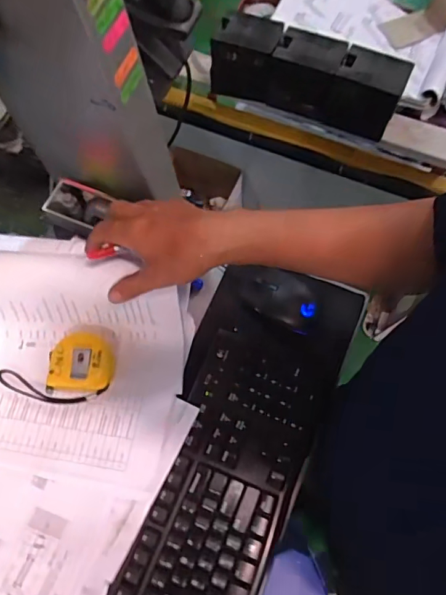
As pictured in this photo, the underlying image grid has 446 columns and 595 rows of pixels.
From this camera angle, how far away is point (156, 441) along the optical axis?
487 millimetres

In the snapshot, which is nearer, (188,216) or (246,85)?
(188,216)

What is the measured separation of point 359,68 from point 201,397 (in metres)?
0.799

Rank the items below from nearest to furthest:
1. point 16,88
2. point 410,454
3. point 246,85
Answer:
1. point 16,88
2. point 410,454
3. point 246,85

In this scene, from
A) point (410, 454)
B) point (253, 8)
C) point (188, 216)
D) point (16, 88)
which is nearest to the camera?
point (188, 216)

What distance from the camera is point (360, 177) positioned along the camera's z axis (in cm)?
122.4

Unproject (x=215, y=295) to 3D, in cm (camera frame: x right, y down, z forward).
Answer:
(-0.9, -0.1, 55.8)

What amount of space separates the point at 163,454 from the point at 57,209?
1.140ft

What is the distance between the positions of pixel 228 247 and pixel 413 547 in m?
0.460

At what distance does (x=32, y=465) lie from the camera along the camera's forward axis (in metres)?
0.479

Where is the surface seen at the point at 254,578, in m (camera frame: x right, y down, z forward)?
(0.032, 0.288, 0.440)

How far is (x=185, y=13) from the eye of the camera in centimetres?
52.2

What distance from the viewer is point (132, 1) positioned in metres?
0.504

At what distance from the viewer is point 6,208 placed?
6.907ft

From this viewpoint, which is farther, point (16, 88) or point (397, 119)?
point (397, 119)

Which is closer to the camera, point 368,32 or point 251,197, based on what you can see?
point 368,32

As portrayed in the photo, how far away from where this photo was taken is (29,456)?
483mm

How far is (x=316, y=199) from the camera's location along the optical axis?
1.250m

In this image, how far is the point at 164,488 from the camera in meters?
0.469

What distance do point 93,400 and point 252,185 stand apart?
1.244 m

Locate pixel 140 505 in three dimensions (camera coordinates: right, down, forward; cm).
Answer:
(-8.8, 22.1, 46.1)

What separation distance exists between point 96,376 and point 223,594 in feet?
0.862

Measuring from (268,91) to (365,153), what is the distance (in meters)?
0.329
